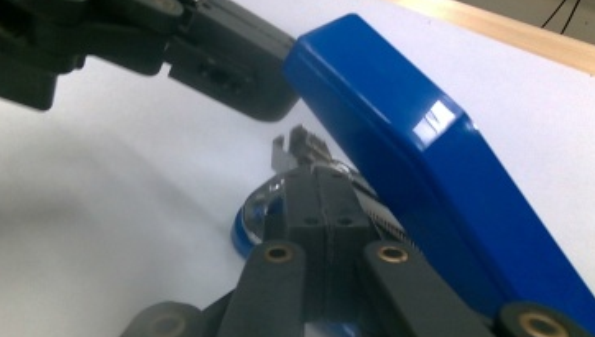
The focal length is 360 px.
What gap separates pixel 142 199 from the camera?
155mm

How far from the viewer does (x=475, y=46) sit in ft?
0.848

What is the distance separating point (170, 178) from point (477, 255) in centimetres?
13.1

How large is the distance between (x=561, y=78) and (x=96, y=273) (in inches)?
11.12

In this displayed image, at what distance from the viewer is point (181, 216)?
150mm

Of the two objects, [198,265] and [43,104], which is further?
[198,265]

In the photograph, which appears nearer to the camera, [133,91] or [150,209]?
[150,209]

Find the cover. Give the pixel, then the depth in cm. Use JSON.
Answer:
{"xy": [392, 132], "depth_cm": 8.1}

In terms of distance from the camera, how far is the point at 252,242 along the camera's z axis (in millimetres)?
126

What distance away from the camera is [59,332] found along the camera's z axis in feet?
0.380

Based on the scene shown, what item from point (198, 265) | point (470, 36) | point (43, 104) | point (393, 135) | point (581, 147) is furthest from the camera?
point (470, 36)

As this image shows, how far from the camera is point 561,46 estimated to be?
309 mm

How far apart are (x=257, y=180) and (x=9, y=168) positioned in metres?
0.120

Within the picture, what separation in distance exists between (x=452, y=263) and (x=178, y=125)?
0.502 feet

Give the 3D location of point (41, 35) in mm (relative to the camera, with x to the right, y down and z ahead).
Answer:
(-53, -28, 72)

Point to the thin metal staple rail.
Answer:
[295, 145]

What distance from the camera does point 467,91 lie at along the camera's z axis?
0.221 m

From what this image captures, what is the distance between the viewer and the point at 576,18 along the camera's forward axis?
1.083 metres

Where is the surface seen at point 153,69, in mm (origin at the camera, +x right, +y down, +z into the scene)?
(-39, -27, 95)
